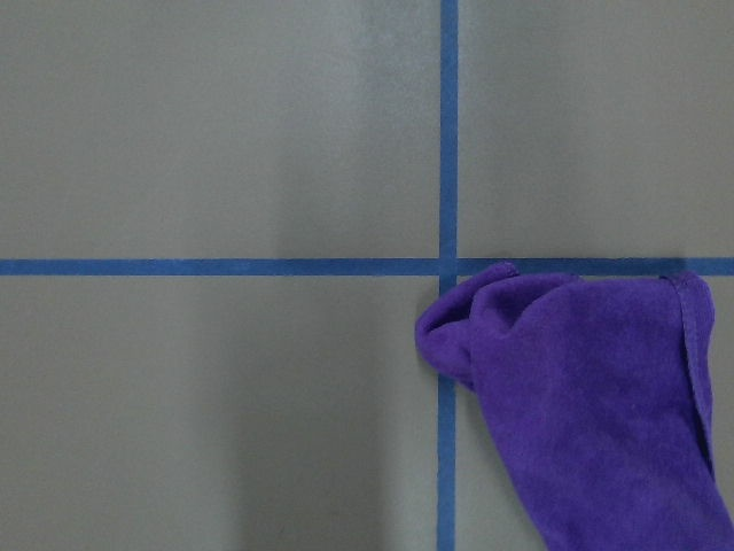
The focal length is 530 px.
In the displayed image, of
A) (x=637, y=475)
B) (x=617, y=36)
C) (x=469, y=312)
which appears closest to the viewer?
(x=637, y=475)

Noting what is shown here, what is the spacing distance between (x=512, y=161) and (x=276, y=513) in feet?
0.875

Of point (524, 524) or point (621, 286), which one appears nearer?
point (621, 286)

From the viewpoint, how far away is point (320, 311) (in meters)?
0.337

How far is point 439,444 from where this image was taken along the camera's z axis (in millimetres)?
328

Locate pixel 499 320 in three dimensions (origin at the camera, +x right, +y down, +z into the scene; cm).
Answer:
(7.2, 2.6, 28.9)

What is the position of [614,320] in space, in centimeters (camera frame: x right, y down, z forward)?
(12.6, 2.4, 26.9)

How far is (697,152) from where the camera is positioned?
32.3cm

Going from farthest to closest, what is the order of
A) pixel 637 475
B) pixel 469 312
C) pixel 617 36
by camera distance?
pixel 617 36
pixel 469 312
pixel 637 475

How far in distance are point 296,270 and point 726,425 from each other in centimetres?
27.8

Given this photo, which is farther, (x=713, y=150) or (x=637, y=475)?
(x=713, y=150)

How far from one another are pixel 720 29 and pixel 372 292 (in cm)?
27.0

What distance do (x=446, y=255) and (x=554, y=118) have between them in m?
0.108

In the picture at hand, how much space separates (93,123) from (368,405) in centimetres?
26.0

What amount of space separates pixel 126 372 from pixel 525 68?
321 mm

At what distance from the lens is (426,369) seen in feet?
1.085

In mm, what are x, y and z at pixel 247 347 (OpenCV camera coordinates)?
(-77, 47, 339)

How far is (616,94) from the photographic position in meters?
0.328

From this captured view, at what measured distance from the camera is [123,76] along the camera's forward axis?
352 mm

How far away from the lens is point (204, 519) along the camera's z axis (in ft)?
1.107

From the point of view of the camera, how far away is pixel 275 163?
0.342 meters

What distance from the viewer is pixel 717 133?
32.3 centimetres
